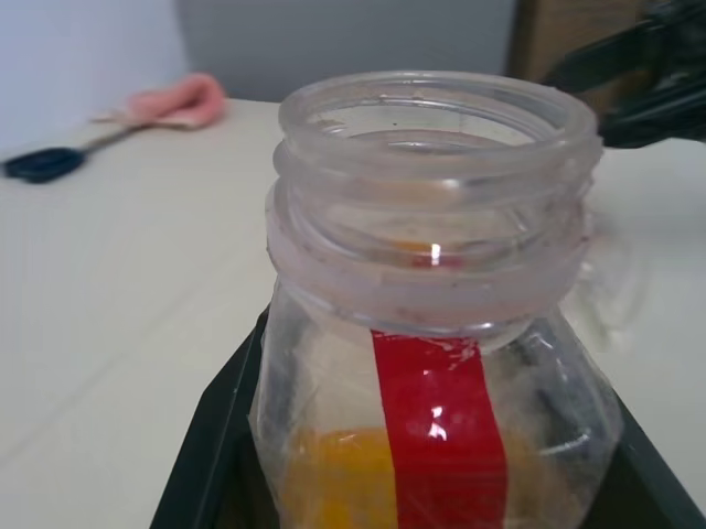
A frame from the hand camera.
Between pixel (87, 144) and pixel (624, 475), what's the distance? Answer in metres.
0.620 metres.
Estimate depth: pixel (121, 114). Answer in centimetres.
58.5 centimetres.
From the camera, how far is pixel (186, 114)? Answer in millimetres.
561 millimetres.
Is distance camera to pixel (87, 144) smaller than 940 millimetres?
Yes.
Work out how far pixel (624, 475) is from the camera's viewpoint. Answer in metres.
0.061 metres.
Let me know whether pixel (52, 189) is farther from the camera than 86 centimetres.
No.
